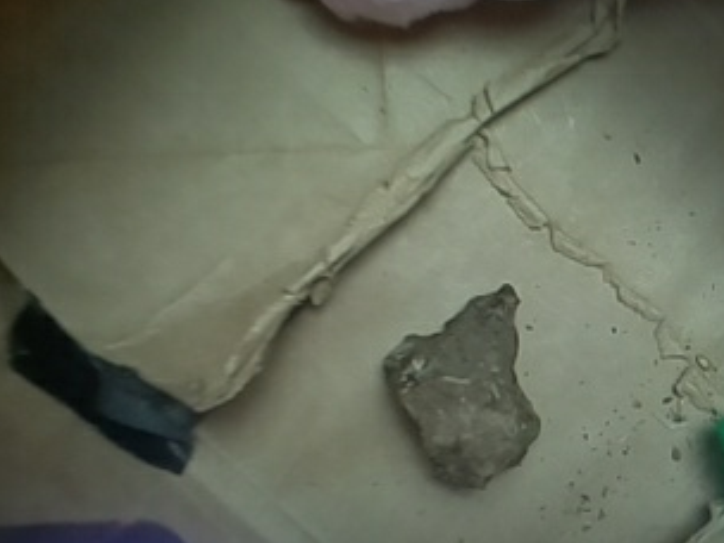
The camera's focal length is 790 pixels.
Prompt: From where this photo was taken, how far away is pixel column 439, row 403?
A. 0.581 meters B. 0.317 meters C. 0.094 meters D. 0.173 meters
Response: D

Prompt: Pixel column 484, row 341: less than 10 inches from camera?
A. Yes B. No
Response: A

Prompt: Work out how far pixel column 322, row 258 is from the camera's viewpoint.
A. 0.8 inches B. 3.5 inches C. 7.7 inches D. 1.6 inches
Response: C

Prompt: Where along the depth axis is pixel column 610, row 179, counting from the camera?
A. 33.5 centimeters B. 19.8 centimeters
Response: B

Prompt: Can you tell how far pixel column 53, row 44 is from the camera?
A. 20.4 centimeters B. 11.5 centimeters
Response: A

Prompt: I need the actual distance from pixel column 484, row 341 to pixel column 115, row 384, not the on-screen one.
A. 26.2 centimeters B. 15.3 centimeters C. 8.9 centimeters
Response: C

